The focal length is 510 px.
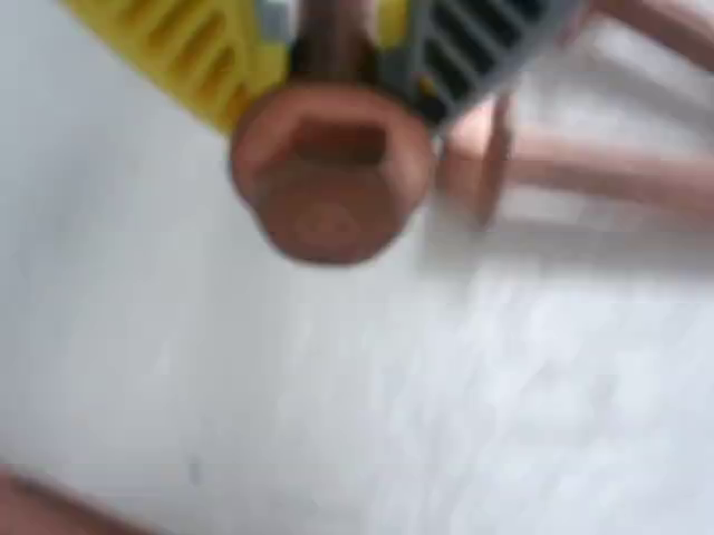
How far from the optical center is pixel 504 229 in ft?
0.513

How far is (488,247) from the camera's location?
0.160 m

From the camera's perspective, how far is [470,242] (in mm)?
159

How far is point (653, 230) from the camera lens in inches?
6.17

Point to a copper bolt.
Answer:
[331,178]
